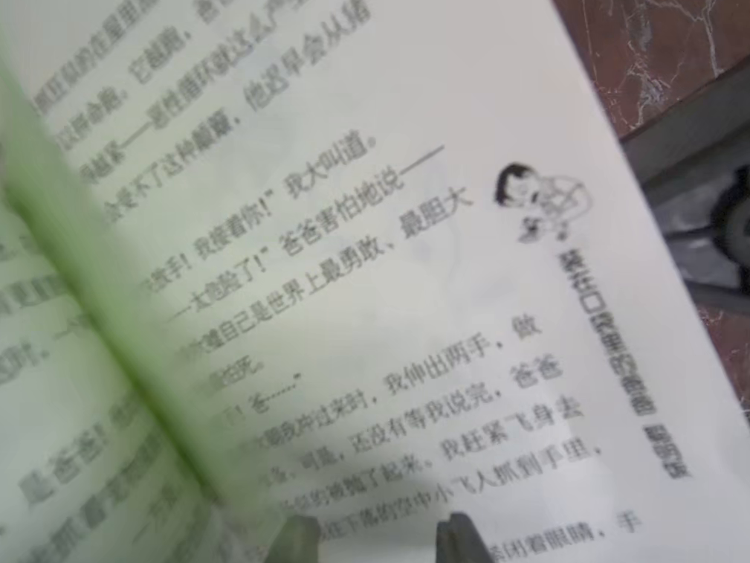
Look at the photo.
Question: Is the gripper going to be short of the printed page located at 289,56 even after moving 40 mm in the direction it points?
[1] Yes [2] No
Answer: [2] No

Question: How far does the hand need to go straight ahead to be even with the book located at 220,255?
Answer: 0.022 m

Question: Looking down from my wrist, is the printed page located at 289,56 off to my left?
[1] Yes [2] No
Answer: [1] Yes

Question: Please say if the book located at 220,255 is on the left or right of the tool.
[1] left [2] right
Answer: [1] left

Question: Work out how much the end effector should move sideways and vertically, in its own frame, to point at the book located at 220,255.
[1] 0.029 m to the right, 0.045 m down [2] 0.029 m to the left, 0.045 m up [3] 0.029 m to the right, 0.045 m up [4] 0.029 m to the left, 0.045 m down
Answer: [2] 0.029 m to the left, 0.045 m up

